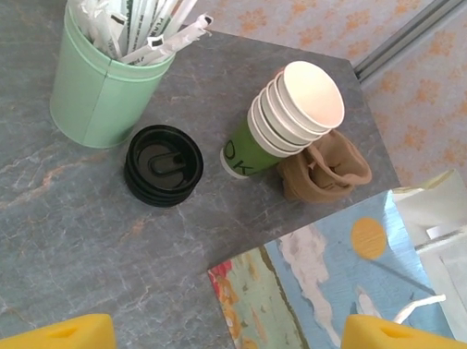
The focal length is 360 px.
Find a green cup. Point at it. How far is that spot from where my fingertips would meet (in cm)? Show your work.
Where the fingertips would meet: at (227, 331), depth ≈ 9.4 cm
Green cup: at (101, 96), depth ≈ 36.0 cm
Ahead = object depth - fingertip depth = 36.0 - 9.4 = 26.6 cm
Right of the fingertips ≈ -12.2 cm
Down from the fingertips ≈ -13.4 cm
Total distance = √(ahead² + right² + down²) = √(26.6² + (-12.2)² + (-13.4)²) = 32.2 cm
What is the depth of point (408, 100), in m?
0.782
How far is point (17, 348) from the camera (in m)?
0.072
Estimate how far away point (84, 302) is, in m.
0.377
